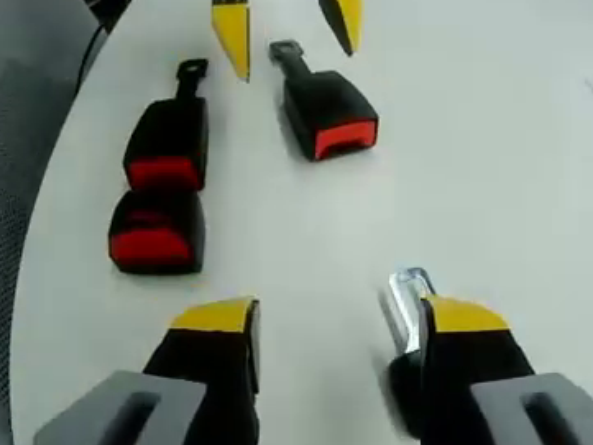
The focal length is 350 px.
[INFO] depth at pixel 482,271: 19.2 centimeters.
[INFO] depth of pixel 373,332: 17.4 centimeters.
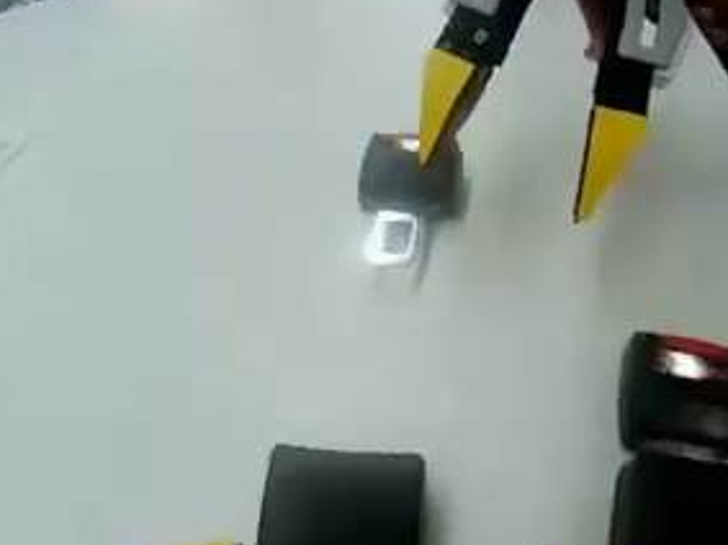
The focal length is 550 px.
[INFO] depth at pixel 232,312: 23.6 centimeters.
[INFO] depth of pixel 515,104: 33.4 centimeters.
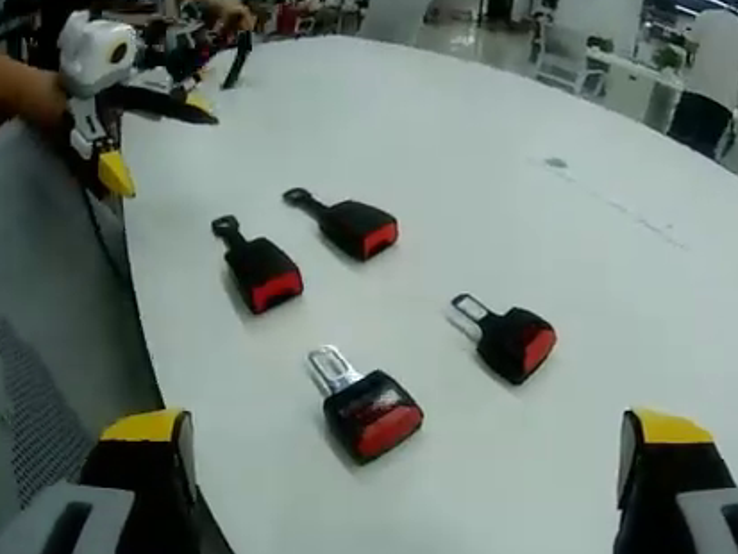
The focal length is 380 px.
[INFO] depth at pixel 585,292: 34.1 centimeters.
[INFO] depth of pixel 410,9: 134.0 centimeters.
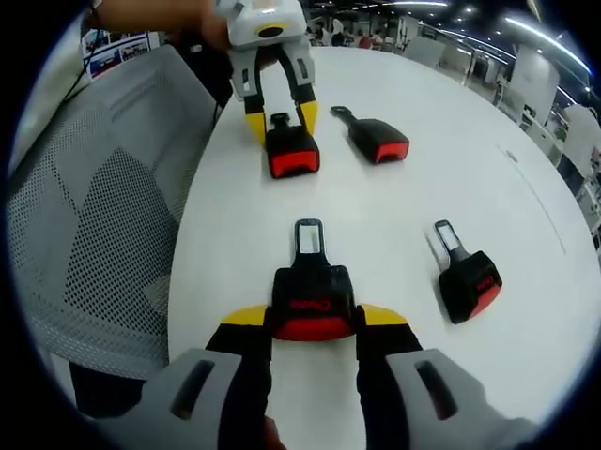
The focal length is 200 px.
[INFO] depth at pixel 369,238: 16.3 centimeters.
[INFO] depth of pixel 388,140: 19.7 centimeters.
